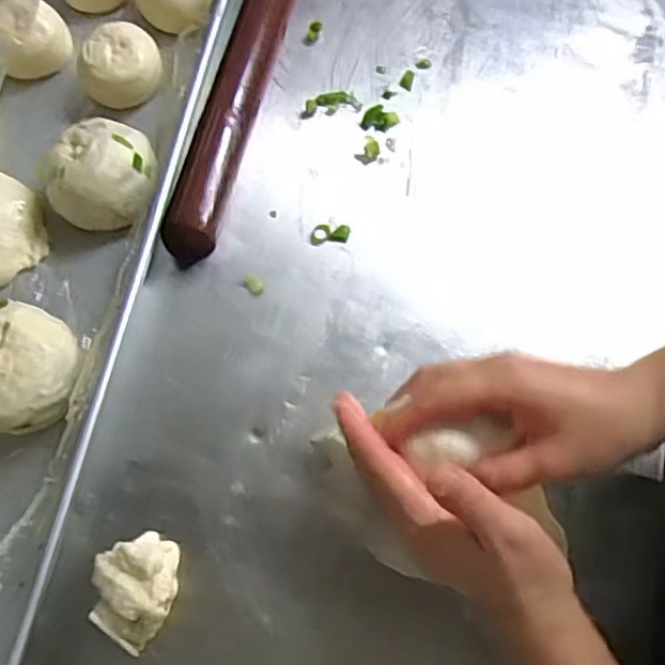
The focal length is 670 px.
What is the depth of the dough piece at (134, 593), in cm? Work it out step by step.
Opposite edges: (136, 537), (135, 657)
True size ≈ 7.0 cm
Size in the image = √((136 − 135)² + (657 − 537)²) = 120 px
Depth = focal length × true size ÷ size in the image = 670 × 7.0 ÷ 120 = 39.1 cm
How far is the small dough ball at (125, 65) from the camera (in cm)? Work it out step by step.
Opposite edges: (119, 21), (119, 110)
True size ≈ 6.9 cm
Size in the image = 110 − 21 = 89 px
Depth = focal length × true size ÷ size in the image = 670 × 6.9 ÷ 89 = 51.9 cm
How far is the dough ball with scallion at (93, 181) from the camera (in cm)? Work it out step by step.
Opposite edges: (42, 171), (156, 171)
True size ≈ 8.0 cm
Size in the image = 156 − 42 = 114 px
Depth = focal length × true size ÷ size in the image = 670 × 8.0 ÷ 114 = 47.0 cm
